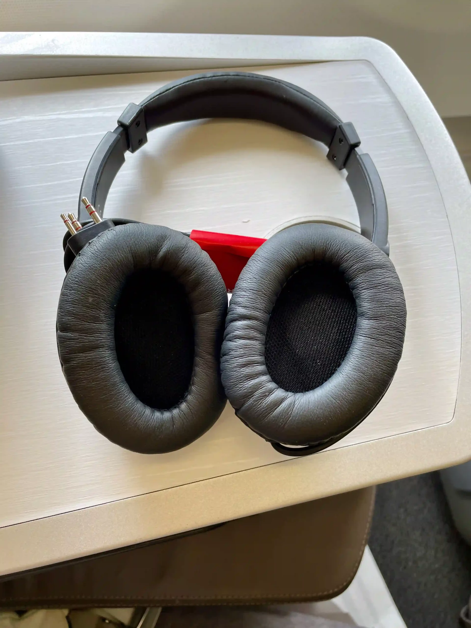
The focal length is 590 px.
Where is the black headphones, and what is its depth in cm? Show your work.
Location: (270, 320)
Edges: (101, 433), (365, 153)
Span in pixels = √((365 - 101)² + (433 - 153)²) = 385 px
Physical span ≈ 17.2 cm
Depth = focal length · physical span / span in pixels = 590 · 17.2 / 385 = 26.4 cm
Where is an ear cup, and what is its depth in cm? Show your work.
Location: (144, 336)
Edges: (132, 223), (155, 451)
Span in pixels = √((155 - 132)² + (451 - 223)²) = 229 px
Physical span ≈ 10.1 cm
Depth = focal length · physical span / span in pixels = 590 · 10.1 / 229 = 26.0 cm
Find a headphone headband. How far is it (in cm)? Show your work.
Location: (242, 107)
Edges: (119, 119), (370, 157)
Span in pixels = √((370 - 119)² + (157 - 119)²) = 254 px
Physical span ≈ 14.1 cm
Depth = focal length · physical span / span in pixels = 590 · 14.1 / 254 = 32.8 cm
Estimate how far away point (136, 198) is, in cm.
32.4
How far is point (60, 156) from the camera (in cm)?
32.6
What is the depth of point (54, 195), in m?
0.32
